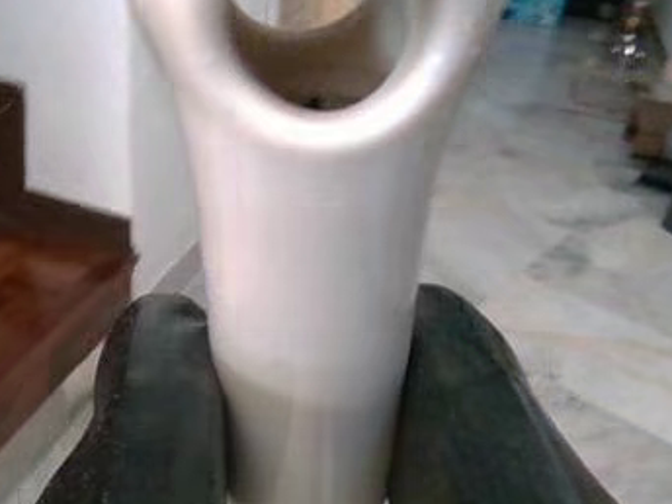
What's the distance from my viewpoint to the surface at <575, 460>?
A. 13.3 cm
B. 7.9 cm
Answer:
B
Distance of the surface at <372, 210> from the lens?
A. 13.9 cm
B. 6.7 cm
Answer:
B
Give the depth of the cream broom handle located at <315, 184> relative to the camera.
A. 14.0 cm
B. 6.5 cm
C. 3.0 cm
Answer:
B
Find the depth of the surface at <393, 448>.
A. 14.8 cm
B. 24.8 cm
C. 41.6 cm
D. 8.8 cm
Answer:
D
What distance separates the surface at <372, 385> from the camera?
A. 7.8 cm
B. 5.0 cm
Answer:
A
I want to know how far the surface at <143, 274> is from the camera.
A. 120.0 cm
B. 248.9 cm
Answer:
A
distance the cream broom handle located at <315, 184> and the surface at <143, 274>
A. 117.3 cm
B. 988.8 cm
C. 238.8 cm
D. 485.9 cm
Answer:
A
